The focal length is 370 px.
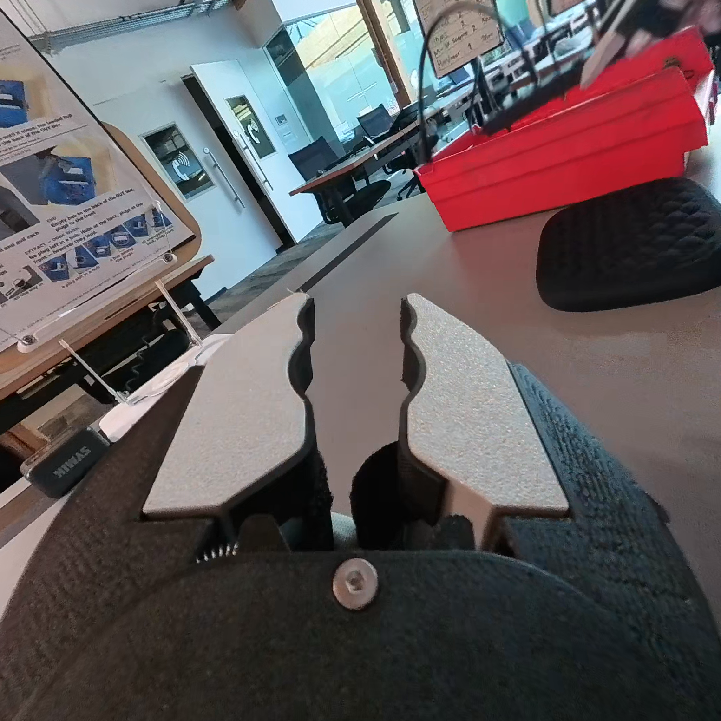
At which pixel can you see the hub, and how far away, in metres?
(532,96), 0.427 metres

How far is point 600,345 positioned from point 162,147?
532.1cm

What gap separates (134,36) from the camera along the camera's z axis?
384.6 cm

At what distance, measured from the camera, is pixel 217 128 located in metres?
4.57

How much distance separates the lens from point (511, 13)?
4.49 metres

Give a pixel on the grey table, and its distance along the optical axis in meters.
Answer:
(629, 382), 0.210 meters

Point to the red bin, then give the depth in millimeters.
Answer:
(555, 165), 390 millimeters

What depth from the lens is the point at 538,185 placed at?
16.38 inches

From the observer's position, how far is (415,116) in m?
2.63

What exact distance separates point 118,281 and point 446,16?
1.44 m

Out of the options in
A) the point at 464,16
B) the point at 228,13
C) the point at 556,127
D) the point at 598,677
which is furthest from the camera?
the point at 228,13

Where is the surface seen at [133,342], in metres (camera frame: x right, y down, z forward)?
(-1.008, -0.094, 1.663)

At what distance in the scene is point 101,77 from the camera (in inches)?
146.17

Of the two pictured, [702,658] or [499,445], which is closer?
[702,658]

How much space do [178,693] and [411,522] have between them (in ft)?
0.61

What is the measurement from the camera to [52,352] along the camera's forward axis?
1.55 metres

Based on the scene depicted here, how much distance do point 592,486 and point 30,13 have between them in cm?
553.7

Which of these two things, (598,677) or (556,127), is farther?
(556,127)

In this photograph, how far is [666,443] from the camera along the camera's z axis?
178 millimetres

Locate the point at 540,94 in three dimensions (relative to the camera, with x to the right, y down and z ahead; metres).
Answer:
(0.216, -0.322, 0.420)

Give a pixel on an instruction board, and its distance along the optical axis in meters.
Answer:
(24, 169), 0.459 meters
